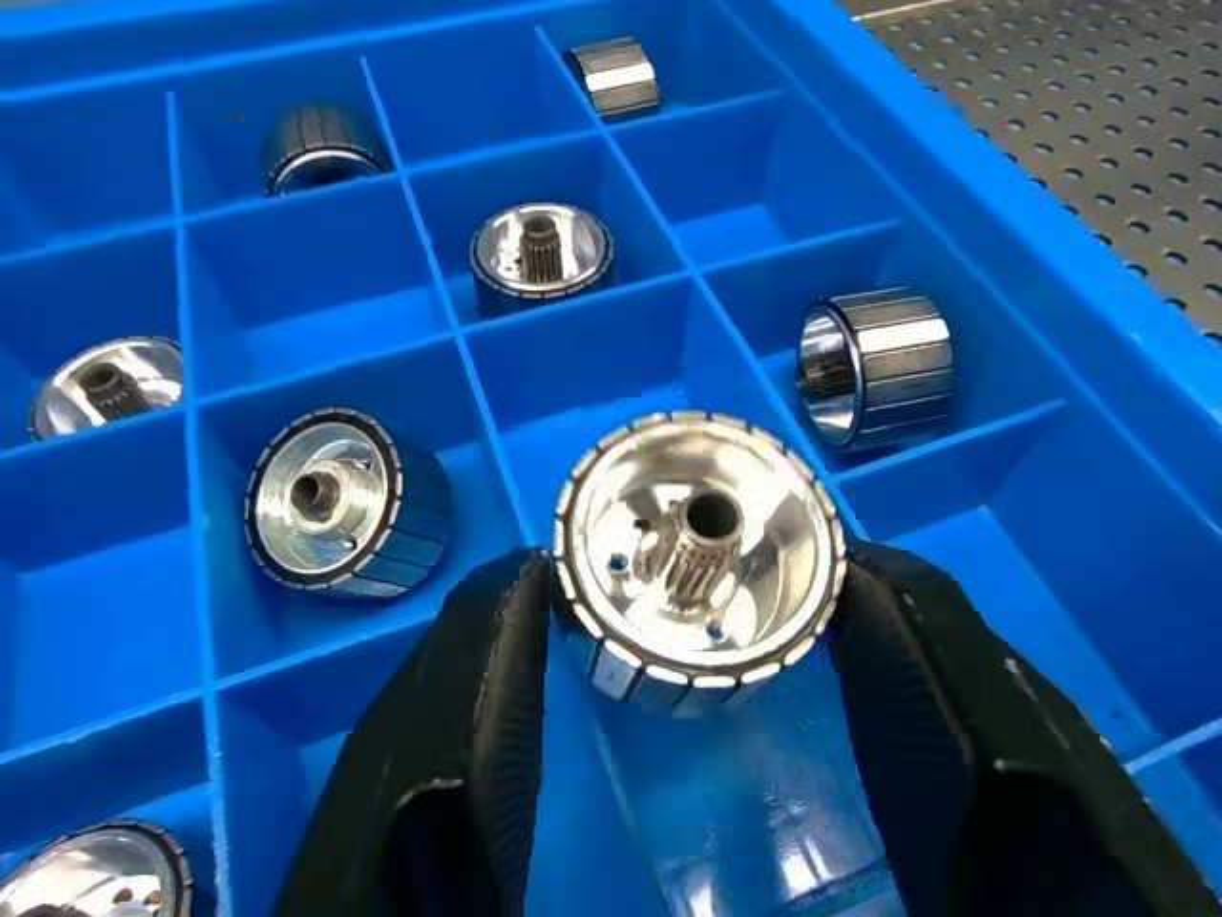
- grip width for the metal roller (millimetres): 39
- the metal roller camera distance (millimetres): 100
